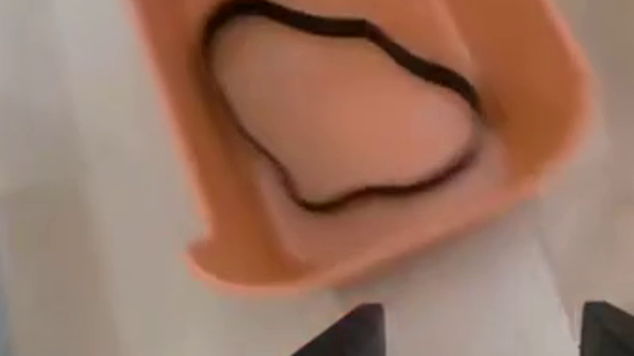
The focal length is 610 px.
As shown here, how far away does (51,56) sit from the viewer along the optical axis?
0.330 metres

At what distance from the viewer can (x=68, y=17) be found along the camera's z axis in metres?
0.334

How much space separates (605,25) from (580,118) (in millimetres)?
116

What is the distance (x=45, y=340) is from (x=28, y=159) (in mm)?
87

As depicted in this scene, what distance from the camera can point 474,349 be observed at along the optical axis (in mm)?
243

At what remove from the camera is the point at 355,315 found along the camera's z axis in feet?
0.310

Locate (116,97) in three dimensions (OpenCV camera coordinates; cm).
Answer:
(-9.4, -3.7, 31.5)

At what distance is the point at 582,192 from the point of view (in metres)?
0.252

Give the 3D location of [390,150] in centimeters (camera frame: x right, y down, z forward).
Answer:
(3.4, -1.2, 27.3)

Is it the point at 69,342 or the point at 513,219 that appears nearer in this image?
the point at 513,219

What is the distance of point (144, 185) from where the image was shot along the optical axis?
298 millimetres

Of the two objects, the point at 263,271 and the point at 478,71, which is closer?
the point at 263,271

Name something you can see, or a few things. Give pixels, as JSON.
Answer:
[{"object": "black rubber band", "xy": [332, 99]}]

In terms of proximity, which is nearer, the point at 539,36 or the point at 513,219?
the point at 539,36

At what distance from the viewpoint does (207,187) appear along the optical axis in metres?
0.238

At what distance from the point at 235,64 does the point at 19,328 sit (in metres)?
0.154

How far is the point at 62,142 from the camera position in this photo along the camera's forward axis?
314 millimetres

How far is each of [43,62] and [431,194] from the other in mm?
204
